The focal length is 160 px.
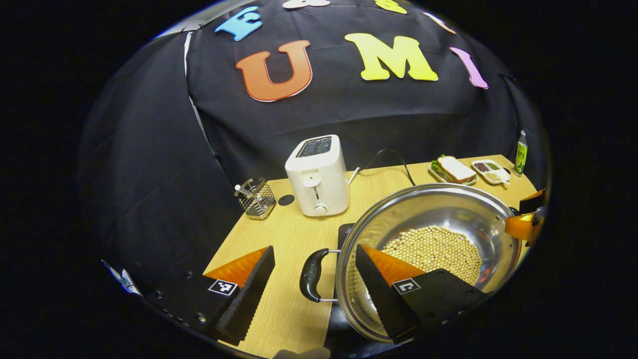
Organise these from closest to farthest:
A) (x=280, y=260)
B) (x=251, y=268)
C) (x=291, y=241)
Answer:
(x=251, y=268) < (x=280, y=260) < (x=291, y=241)

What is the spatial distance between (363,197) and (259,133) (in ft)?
1.511

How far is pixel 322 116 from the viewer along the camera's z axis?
52.6 centimetres

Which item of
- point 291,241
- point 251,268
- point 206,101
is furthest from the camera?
point 206,101

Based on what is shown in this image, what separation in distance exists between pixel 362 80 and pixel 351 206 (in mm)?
488

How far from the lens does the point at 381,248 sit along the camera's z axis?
0.203 m

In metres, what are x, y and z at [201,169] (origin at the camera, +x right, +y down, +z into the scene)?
(-0.483, -0.056, 0.532)

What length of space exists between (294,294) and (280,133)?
0.564m

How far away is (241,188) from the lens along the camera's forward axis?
323 mm

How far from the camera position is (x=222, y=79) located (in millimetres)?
436

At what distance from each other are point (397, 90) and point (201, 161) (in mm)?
832

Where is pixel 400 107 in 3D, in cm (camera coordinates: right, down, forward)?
(30.7, -30.9, 47.7)

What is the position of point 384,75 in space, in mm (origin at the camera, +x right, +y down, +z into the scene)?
(243, -438, 422)

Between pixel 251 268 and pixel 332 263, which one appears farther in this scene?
pixel 332 263

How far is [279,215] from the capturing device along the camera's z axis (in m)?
0.399

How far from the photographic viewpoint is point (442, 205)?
0.645ft

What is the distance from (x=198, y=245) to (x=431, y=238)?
2.554 ft

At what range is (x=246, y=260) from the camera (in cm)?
10.7

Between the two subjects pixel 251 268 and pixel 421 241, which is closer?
pixel 251 268

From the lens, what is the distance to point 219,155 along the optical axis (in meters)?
0.603

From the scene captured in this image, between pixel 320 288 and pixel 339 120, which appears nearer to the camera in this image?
pixel 320 288

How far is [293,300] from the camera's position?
7.31 inches

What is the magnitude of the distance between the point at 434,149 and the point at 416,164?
17.3cm
